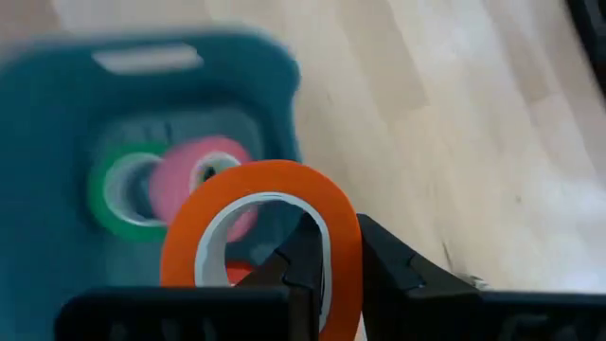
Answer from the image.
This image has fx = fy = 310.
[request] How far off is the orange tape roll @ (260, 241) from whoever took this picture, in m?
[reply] 0.216
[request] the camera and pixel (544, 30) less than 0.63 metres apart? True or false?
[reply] true
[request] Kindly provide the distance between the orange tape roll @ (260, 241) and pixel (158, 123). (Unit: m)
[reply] 0.107
